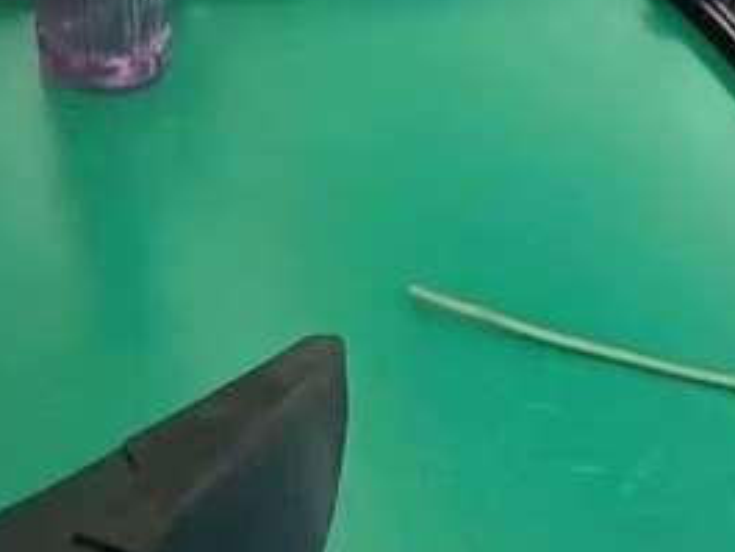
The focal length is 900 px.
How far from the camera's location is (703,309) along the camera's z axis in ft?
1.45

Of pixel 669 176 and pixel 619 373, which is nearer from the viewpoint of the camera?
pixel 619 373

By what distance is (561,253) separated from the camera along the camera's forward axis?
0.45 metres

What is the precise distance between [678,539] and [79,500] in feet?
1.11

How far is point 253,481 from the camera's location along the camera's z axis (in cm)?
7.7

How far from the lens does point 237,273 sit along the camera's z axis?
1.367 feet

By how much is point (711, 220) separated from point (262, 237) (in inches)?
9.78

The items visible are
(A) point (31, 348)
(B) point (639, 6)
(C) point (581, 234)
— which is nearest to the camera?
(A) point (31, 348)

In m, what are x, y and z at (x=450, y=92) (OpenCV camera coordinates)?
(0.050, -0.108, 0.524)

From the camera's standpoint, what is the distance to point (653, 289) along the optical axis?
447 mm

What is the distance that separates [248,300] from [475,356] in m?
0.10

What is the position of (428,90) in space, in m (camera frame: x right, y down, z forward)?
(0.037, -0.109, 0.523)

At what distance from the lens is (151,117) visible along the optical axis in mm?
472

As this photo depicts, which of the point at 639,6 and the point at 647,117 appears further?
the point at 639,6

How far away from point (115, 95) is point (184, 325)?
5.96 inches

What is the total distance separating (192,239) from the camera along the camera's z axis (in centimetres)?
42.5

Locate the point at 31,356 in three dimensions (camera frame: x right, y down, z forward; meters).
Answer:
(-0.129, 0.031, 0.376)

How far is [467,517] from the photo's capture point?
354mm

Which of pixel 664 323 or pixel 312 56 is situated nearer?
pixel 664 323

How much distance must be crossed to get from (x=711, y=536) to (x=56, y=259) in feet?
0.98

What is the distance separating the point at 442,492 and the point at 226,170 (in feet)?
0.64

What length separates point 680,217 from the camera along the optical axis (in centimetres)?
48.4

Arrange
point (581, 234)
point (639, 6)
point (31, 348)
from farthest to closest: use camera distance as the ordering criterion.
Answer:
point (639, 6) > point (581, 234) > point (31, 348)
